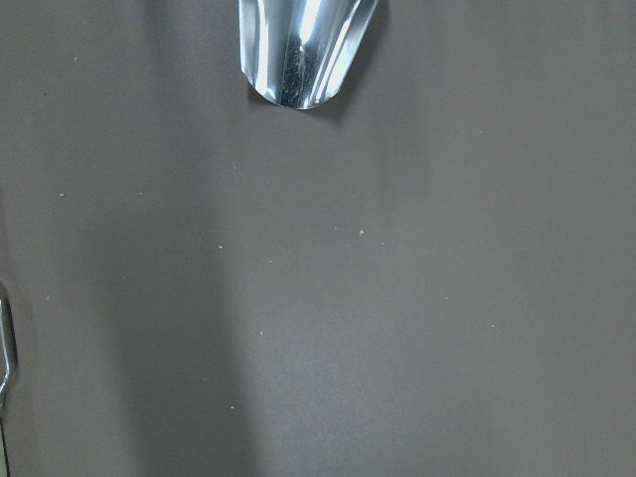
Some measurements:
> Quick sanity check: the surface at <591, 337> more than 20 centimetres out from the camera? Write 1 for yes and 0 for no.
1
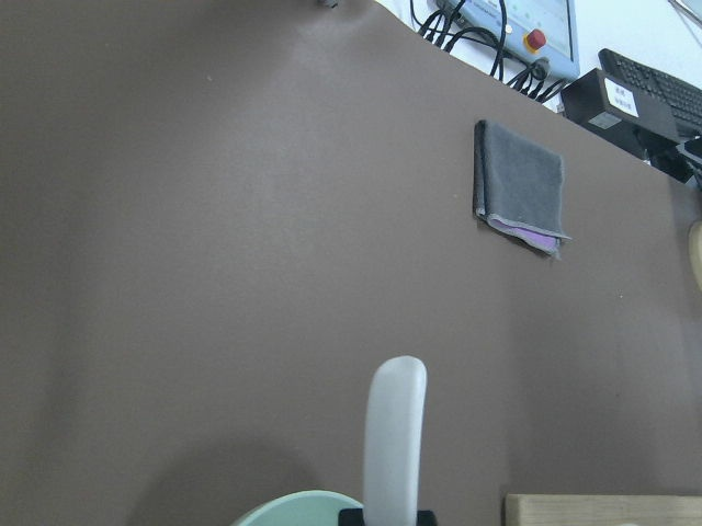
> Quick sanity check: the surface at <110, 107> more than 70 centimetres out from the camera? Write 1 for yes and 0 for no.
0
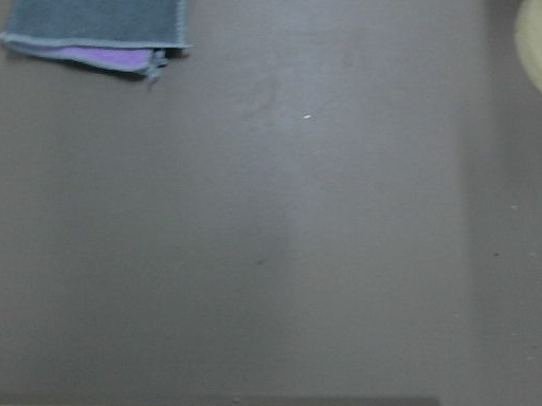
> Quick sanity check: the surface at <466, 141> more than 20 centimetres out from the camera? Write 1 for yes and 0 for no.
1
